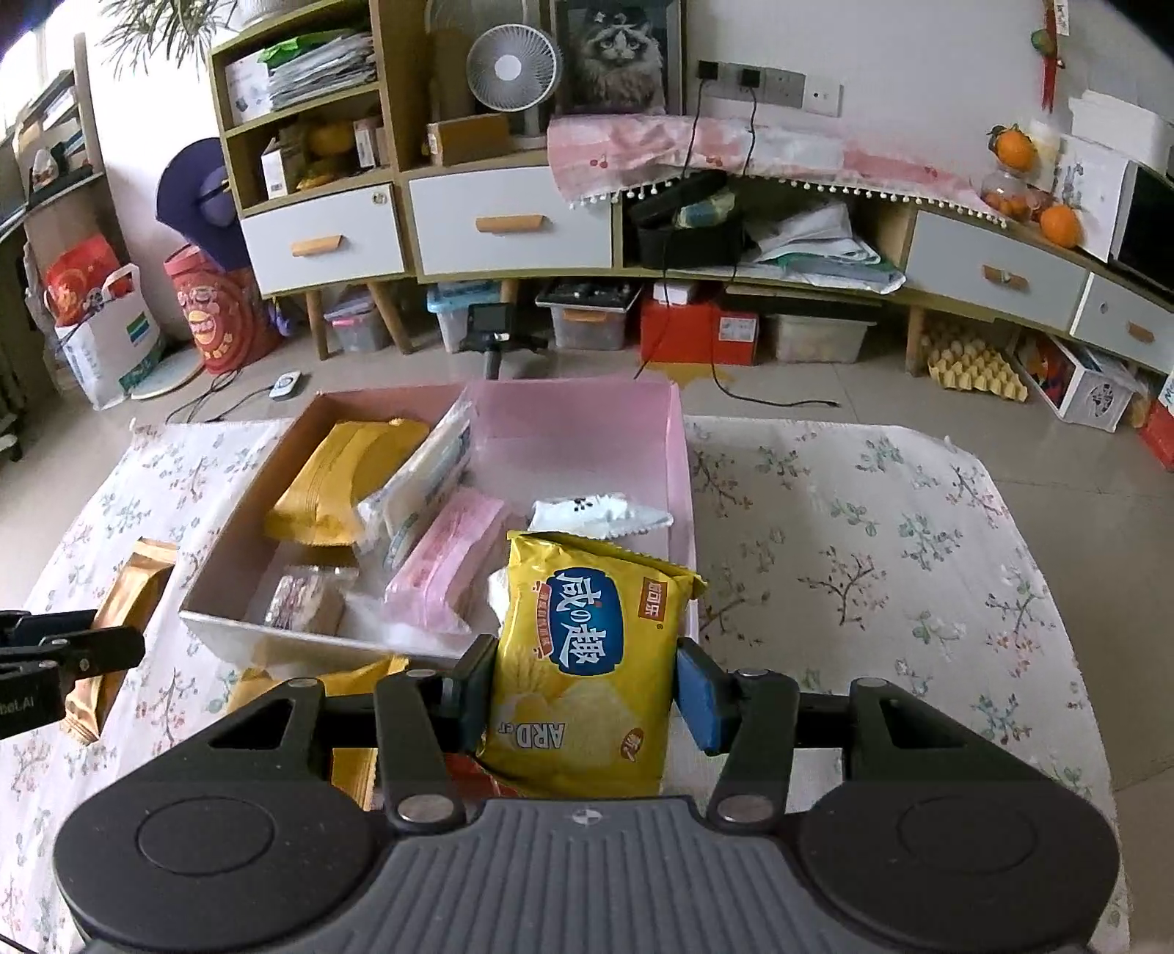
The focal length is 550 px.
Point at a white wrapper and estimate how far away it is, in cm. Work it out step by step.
Position in the image: (598, 514)
Endpoints: (531, 518), (673, 518)
Apparent size = 673 - 531 = 142 px
Actual size ≈ 6.4 cm
Depth = focal length · actual size / apparent size = 550 · 6.4 / 142 = 24.8 cm
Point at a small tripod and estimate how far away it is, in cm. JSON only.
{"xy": [492, 346], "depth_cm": 92.0}
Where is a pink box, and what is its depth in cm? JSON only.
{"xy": [679, 470], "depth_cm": 28.9}
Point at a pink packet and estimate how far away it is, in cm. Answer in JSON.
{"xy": [447, 566], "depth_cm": 24.9}
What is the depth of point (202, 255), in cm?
91.6
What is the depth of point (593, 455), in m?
0.346
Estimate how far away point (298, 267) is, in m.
0.898
